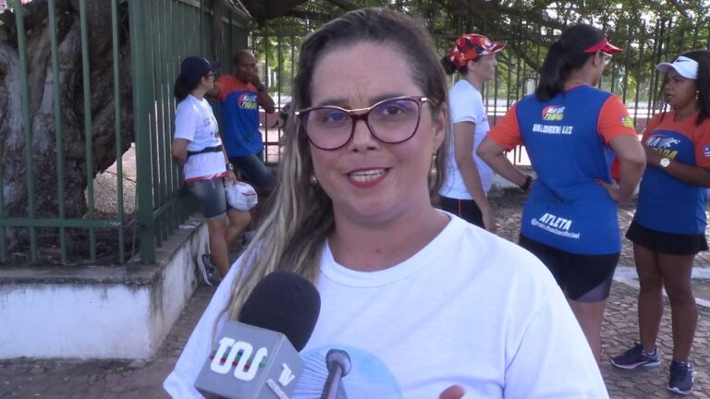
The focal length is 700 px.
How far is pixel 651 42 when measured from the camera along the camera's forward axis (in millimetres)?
9094

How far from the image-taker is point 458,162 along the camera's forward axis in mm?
4059

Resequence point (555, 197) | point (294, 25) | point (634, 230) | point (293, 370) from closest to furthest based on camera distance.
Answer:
point (293, 370)
point (555, 197)
point (634, 230)
point (294, 25)

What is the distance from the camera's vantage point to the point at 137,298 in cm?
424

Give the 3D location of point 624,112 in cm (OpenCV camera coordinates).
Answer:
(125, -40, 322)

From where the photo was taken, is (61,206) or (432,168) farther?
(61,206)

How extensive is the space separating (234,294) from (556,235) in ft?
7.18

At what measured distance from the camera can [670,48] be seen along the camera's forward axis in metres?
9.00

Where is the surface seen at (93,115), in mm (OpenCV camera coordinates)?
(-2052, -657, 5473)

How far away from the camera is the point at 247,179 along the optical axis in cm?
768

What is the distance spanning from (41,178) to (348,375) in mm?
4535

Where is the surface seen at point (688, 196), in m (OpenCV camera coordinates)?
(1.83, -0.02, 3.82)

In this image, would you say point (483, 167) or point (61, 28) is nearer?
point (483, 167)

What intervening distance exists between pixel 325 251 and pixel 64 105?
14.0ft

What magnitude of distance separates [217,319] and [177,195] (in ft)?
13.1

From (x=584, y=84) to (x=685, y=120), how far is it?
0.88 m

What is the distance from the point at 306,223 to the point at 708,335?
4195mm

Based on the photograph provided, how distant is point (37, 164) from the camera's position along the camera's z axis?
5.20 metres

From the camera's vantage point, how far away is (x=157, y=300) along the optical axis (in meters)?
4.41

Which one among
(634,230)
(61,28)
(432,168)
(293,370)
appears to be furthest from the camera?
(61,28)

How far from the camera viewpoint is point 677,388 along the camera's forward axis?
3930 millimetres

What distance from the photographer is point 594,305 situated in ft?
11.0

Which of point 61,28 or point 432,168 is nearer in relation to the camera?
point 432,168
